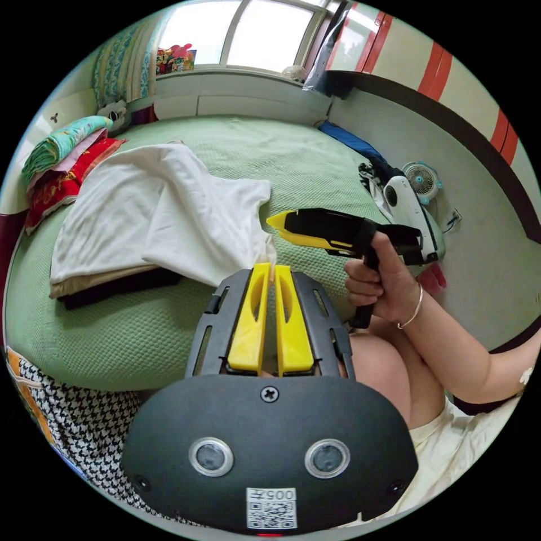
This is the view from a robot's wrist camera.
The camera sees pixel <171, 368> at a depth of 170 mm.
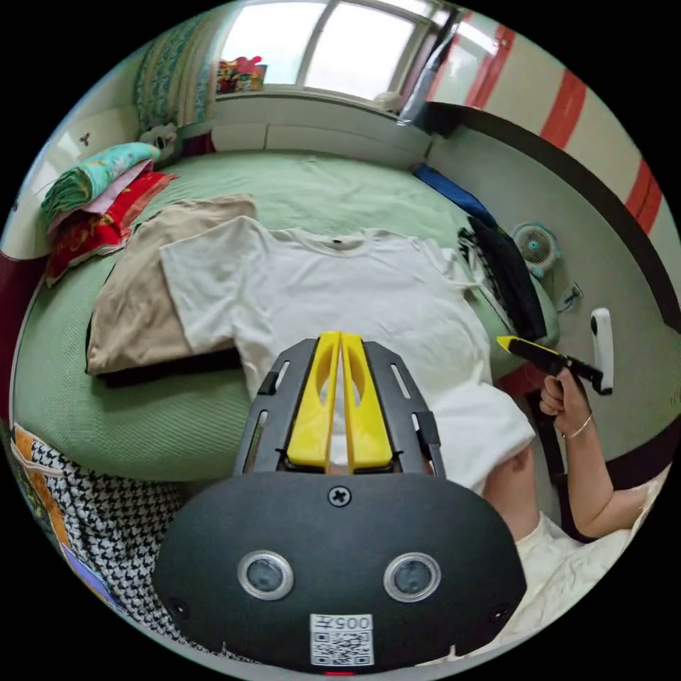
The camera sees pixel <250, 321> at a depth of 243 mm.
